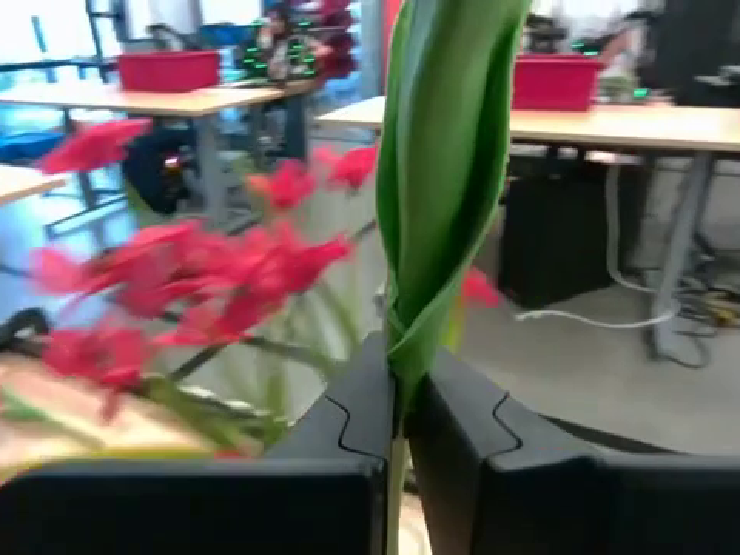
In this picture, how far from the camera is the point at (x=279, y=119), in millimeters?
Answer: Approx. 3754 millimeters
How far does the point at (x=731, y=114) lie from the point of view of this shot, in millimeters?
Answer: Approx. 2026 millimeters
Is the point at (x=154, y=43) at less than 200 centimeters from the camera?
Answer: No
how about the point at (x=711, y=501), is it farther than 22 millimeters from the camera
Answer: Yes
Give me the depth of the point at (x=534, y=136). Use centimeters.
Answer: Approx. 185.0 centimeters
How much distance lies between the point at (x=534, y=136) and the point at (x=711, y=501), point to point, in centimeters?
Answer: Approx. 198.0 centimeters
